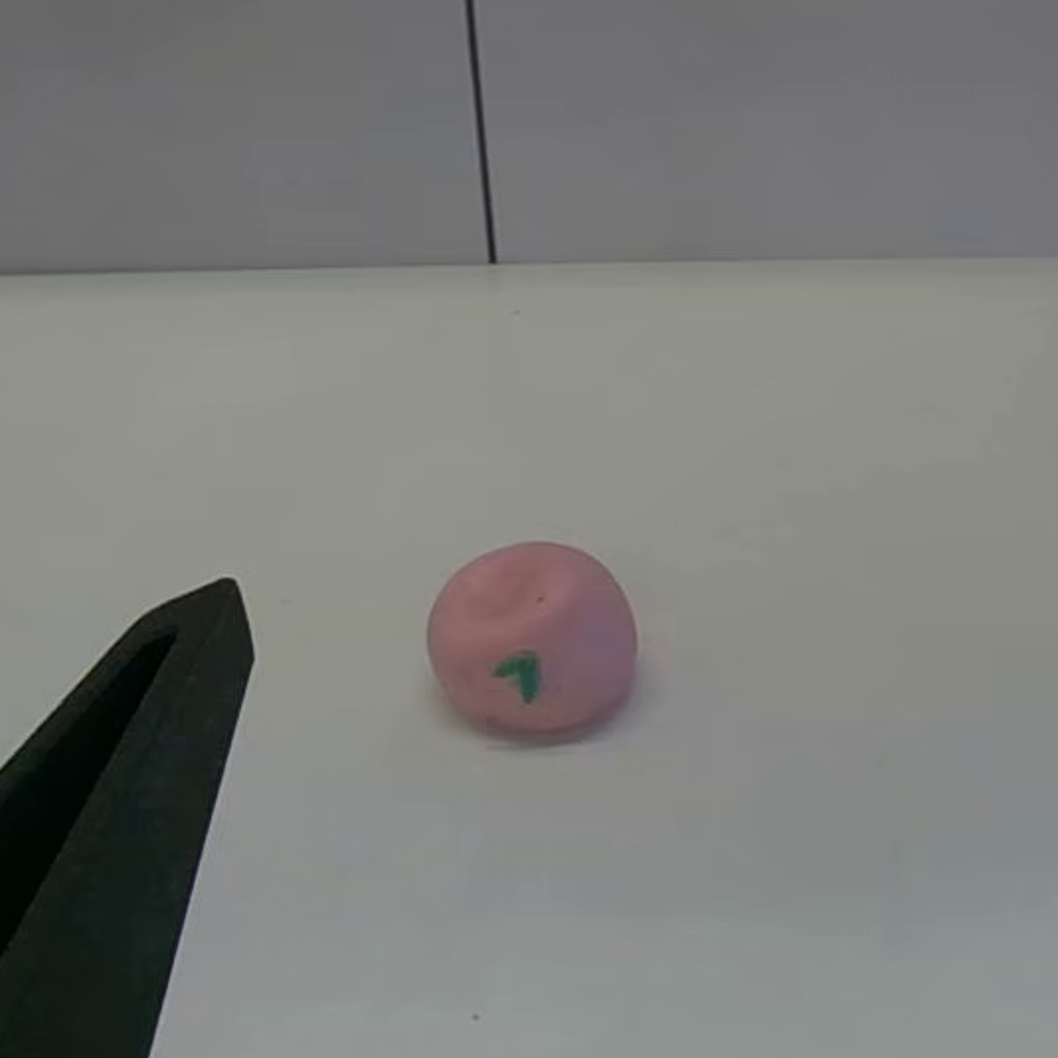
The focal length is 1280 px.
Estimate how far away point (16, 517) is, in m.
0.474
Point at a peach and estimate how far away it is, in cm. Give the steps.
Position in the image: (530, 643)
Edge pixels: (426, 642), (637, 642)
Apparent span = 637 - 426 = 211 px
Real span ≈ 6.0 cm
Depth = focal length · real span / apparent span = 1280 · 6.0 / 211 = 36.4 cm
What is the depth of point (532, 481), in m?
0.484
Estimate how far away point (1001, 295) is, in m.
0.606
